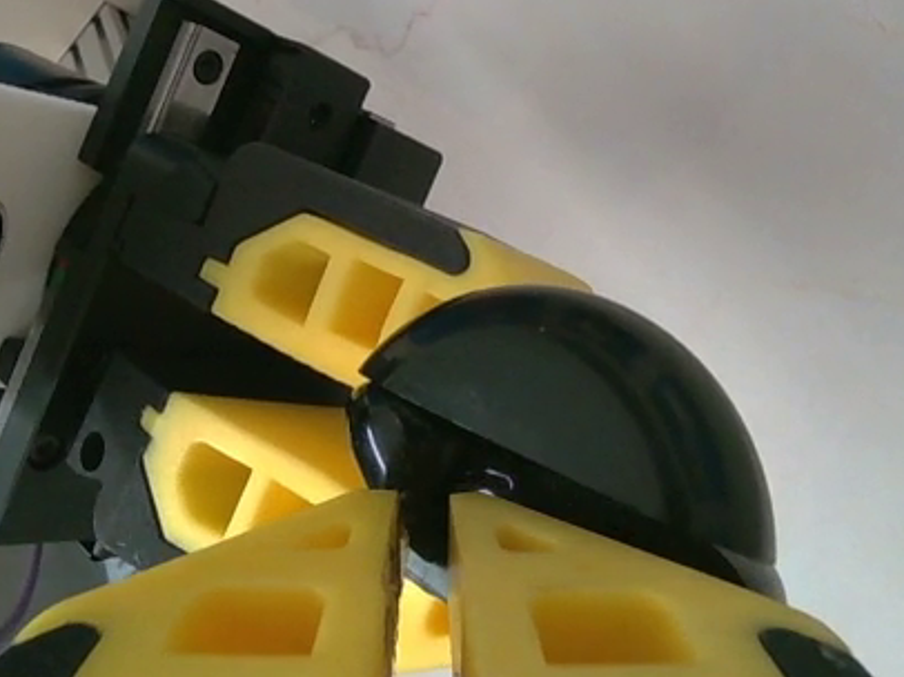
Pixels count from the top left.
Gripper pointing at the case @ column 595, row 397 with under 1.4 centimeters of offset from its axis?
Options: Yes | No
No
